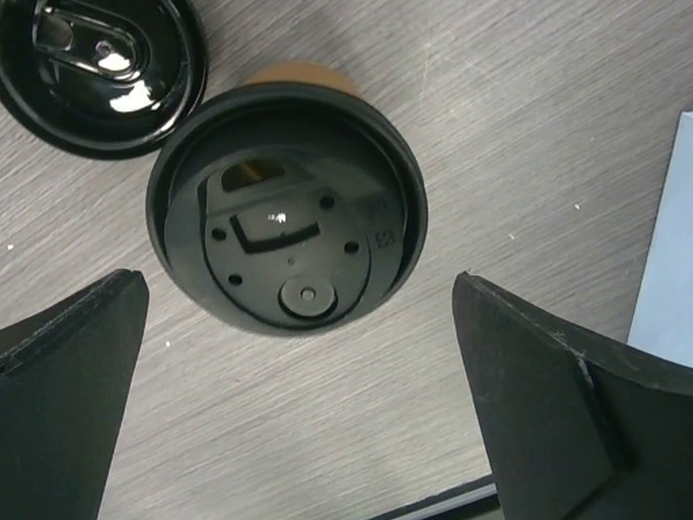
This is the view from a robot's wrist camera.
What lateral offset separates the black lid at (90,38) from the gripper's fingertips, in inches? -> Just about 3.5 inches to the left.
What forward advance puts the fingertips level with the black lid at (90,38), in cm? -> About 11.9 centimeters.
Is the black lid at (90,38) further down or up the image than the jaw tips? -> In the image, the black lid at (90,38) appears further up.
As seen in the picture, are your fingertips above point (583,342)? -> Yes.
